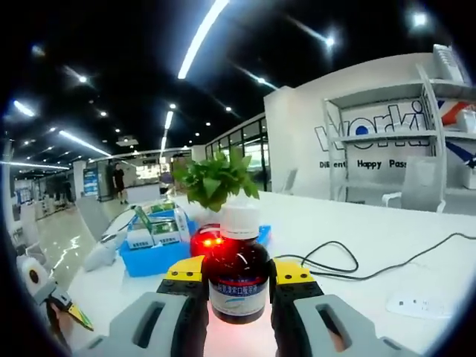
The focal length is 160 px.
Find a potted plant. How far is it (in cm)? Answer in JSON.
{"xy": [217, 178], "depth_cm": 60.8}
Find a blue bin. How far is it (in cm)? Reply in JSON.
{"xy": [146, 262], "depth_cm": 28.3}
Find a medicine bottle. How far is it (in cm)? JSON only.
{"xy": [236, 273], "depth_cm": 8.4}
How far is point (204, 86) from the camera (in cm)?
278.0
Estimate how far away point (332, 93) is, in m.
2.01
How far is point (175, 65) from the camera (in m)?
1.86
